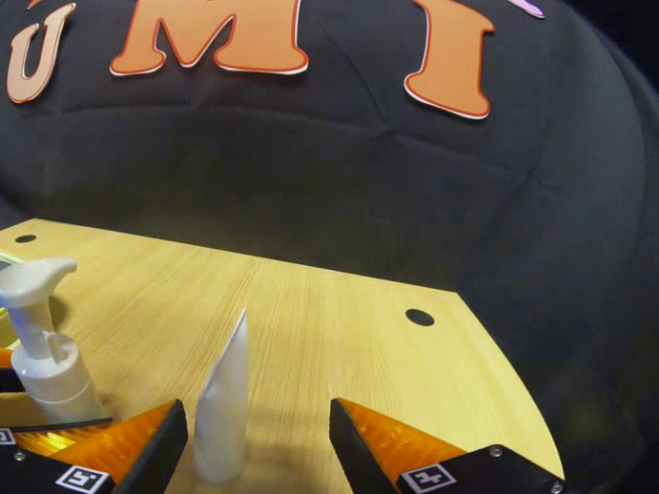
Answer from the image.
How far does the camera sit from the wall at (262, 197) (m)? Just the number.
0.508
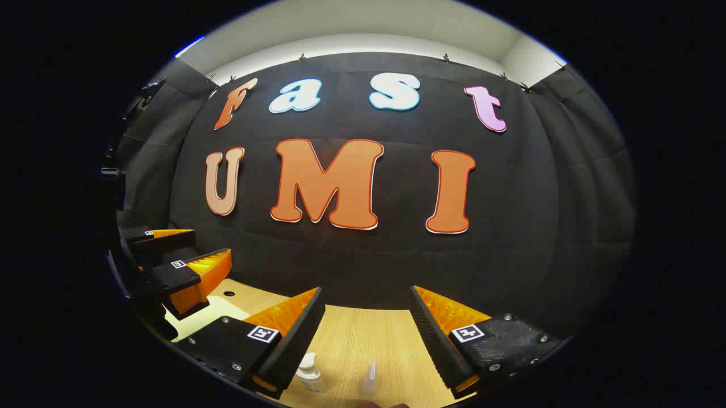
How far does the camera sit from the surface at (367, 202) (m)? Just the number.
0.524
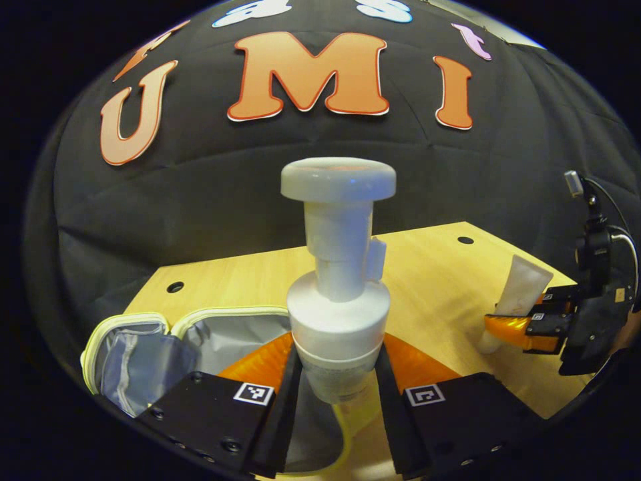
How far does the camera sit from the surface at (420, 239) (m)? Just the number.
0.606
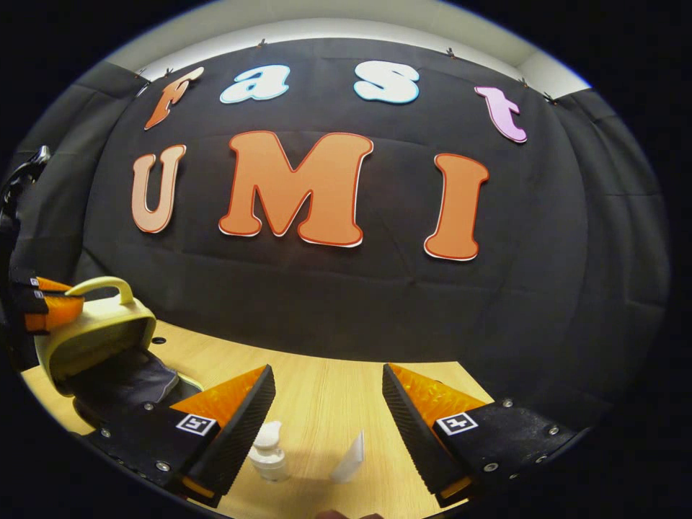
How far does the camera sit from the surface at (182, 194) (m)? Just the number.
0.492
